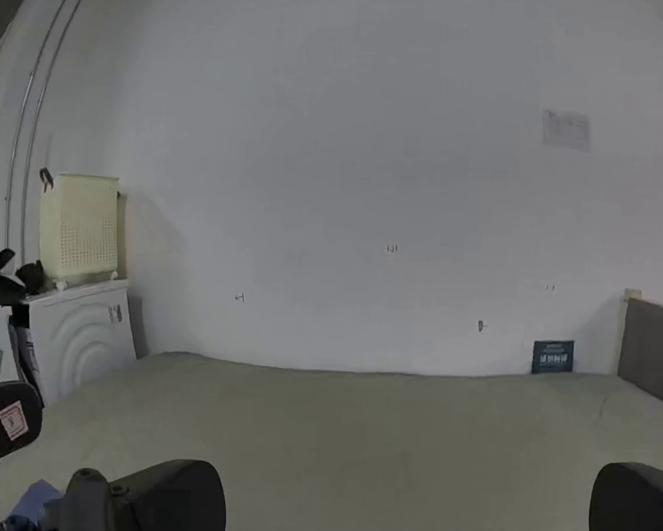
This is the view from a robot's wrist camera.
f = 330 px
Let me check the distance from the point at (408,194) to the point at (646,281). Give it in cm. about 103.8cm
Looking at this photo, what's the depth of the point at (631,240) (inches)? about 35.5in
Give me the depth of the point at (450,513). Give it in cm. about 43.1cm
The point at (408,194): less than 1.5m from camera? yes
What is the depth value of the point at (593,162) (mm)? about 942mm
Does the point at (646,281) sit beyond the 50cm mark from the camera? yes
